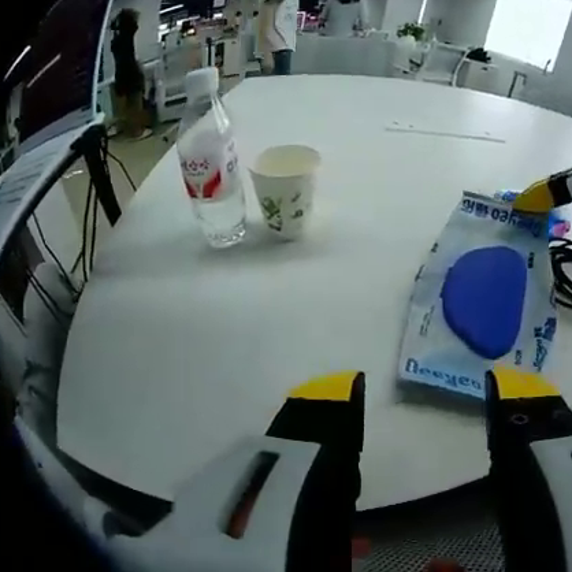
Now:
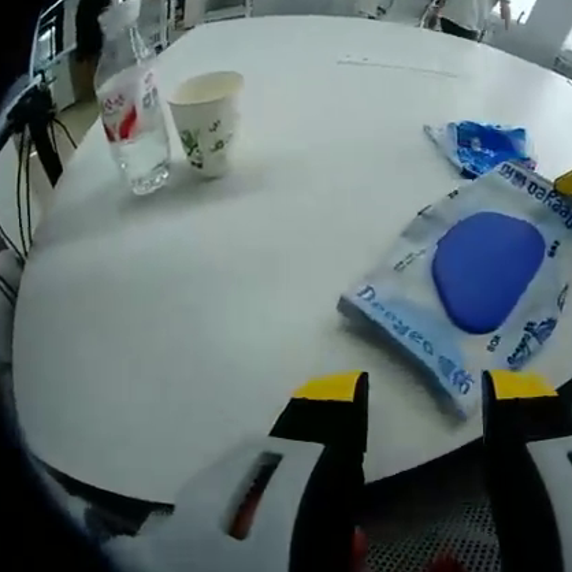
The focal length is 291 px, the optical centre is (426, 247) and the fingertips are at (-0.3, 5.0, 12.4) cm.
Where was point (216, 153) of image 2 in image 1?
[296, 220]
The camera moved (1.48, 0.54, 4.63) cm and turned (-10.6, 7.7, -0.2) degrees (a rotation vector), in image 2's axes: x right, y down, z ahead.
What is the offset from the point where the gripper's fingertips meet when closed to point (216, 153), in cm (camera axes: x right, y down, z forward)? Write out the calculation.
In image 1: (296, 220)
Lens distortion: too large to triangulate
Depth ~ 18.7 cm
Right of the camera ~ -17.5 cm
Down from the camera ~ -7.8 cm
Offset = (right, down, depth) - fingertips = (-17.5, -7.8, 18.7) - (-0.3, 5.0, 12.4) = (-17.2, -12.8, 6.3) cm
If I closed now, would that point be between the fingertips? no
